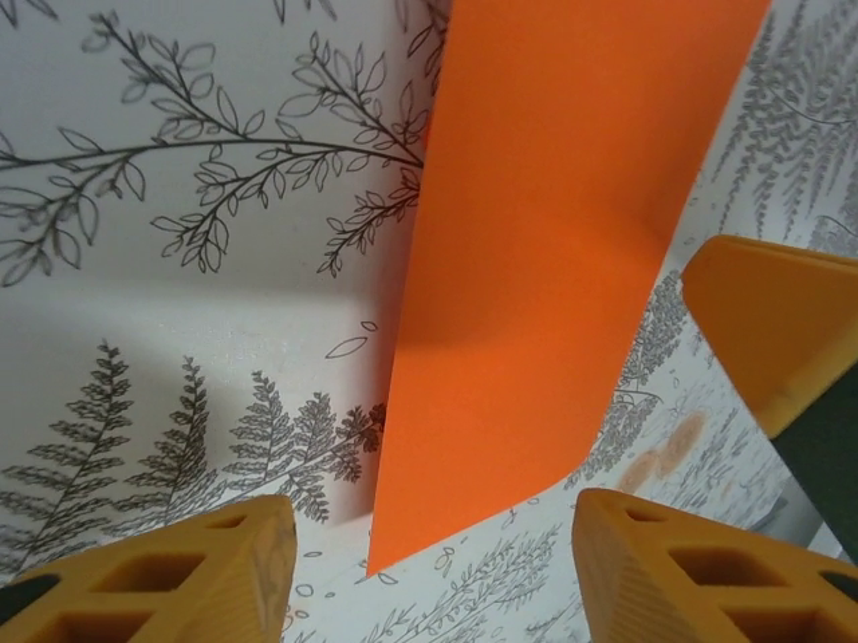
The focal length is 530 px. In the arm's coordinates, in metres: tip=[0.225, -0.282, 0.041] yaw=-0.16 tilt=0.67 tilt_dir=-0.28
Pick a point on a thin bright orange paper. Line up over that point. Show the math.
Thin bright orange paper: at (579, 107)
Where the gripper would land: (342, 426)
Gap right in the picture ≈ 0.058 m
Gap up in the picture ≈ 0.061 m
Picture right, in the arm's axes = (cos(yaw), sin(yaw)) = (cos(-0.16), sin(-0.16)) = (0.987, -0.159)
Picture up, in the arm's axes = (-sin(yaw), cos(yaw)) = (0.159, 0.987)
Move = gap right · picture right + gap up · picture up = 0.058 · (0.987, -0.159) + 0.061 · (0.159, 0.987) = (0.067, 0.051) m
New position = tip + move = (0.225, -0.282) + (0.067, 0.051) = (0.292, -0.231) m
Distance to move = √(0.067² + 0.051²) = 0.084 m
Lined up before the move (within 0.02 m)? 0.084 ≥ 0.02, so no
